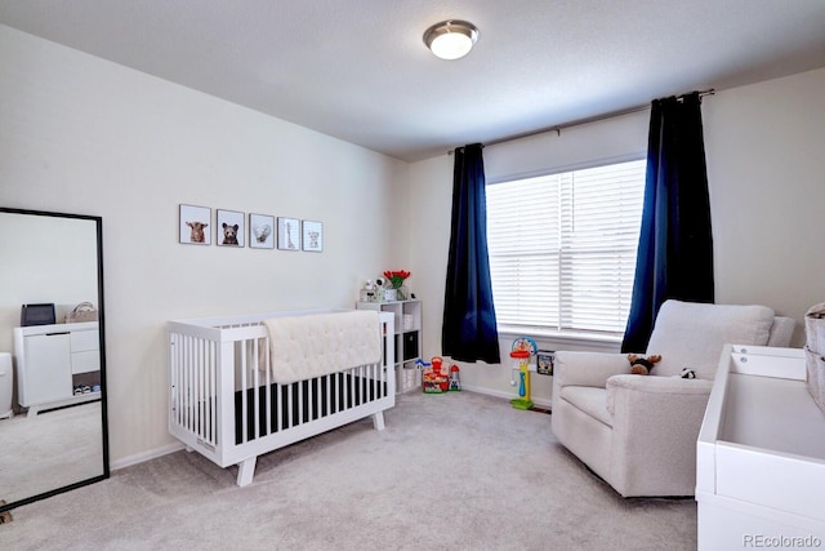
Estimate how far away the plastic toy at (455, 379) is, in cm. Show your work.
Edges: (455, 364), (455, 391)
Physical size ≈ 25.7 cm
Size in the image = 391 − 364 = 27 px
Focal length ≈ 400 px
Depth = focal length × physical size ÷ size in the image = 400 × 25.7 ÷ 27 = 380.7 cm
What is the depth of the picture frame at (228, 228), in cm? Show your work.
Edges: (230, 210), (231, 246)
Physical size ≈ 25.6 cm
Size in the image = √((231 − 230)² + (246 − 210)²) = 36 px
Depth = focal length × physical size ÷ size in the image = 400 × 25.6 ÷ 36 = 284.4 cm
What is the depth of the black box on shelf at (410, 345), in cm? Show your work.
Edges: (410, 331), (411, 359)
Physical size ≈ 27.3 cm
Size in the image = √((411 − 410)² + (359 − 331)²) = 28 px
Depth = focal length × physical size ÷ size in the image = 400 × 27.3 ÷ 28 = 390.0 cm
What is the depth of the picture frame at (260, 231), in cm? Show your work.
Edges: (262, 214), (262, 249)
Physical size ≈ 25.8 cm
Size in the image = 249 − 214 = 35 px
Depth = focal length × physical size ÷ size in the image = 400 × 25.8 ÷ 35 = 294.9 cm
